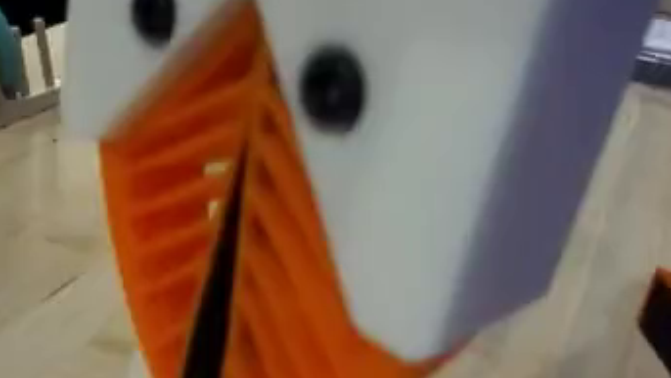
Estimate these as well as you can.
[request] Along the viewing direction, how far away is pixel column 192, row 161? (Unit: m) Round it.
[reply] 0.14 meters.
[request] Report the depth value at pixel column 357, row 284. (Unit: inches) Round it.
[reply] 4 inches.
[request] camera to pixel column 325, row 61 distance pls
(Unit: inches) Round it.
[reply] The camera is 4 inches from pixel column 325, row 61.
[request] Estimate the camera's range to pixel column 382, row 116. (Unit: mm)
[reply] Depth: 98 millimeters.
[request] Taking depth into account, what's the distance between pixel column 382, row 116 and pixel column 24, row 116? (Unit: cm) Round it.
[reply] About 58 centimeters.
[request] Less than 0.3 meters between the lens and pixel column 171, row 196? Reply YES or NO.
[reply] YES
